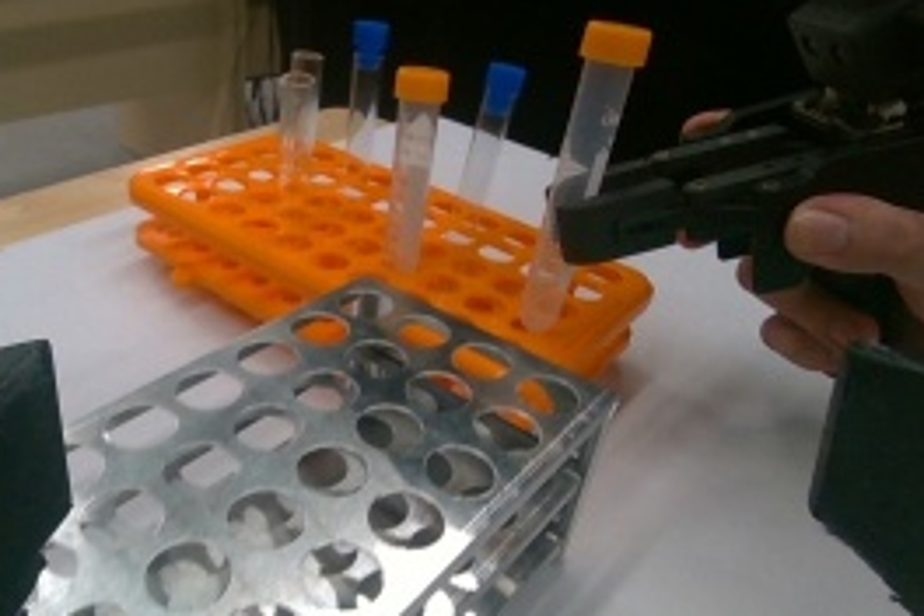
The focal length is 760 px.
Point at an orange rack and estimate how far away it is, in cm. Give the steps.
Pixel: (257, 239)
Edge pixels: (134, 202), (650, 299)
Size in pixels = sqrt((650 - 134)^2 + (299 - 202)^2) = 525 px
Physical size: about 25.3 cm
Distance from the camera = focal length * physical size / size in pixels = 760 * 25.3 / 525 = 36.6 cm
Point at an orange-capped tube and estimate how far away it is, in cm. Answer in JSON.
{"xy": [617, 43], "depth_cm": 24.4}
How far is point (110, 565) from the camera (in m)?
0.164
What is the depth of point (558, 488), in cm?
23.5
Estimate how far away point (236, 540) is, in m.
0.172
